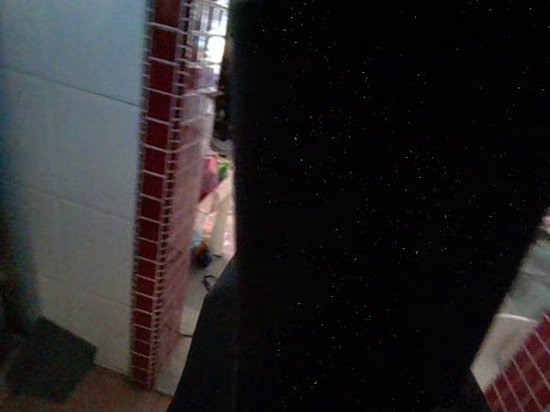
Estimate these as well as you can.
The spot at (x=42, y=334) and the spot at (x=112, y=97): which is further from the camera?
the spot at (x=42, y=334)
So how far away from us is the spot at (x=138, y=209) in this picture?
67.0 centimeters
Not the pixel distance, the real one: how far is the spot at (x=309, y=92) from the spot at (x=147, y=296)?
78.6 centimeters
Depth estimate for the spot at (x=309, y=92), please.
6.2 centimeters
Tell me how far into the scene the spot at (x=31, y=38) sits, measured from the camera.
58.3 centimeters
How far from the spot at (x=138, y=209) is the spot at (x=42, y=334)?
49.8 centimeters
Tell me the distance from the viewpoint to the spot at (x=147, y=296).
75.8 centimeters
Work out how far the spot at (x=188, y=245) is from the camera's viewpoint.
85.7 centimeters
